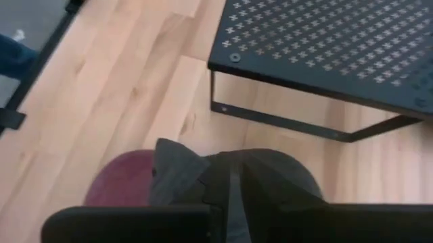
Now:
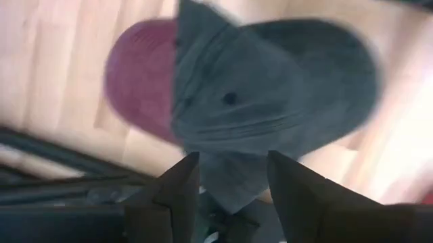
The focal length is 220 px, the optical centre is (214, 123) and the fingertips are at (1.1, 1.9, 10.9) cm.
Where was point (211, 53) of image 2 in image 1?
[181, 180]
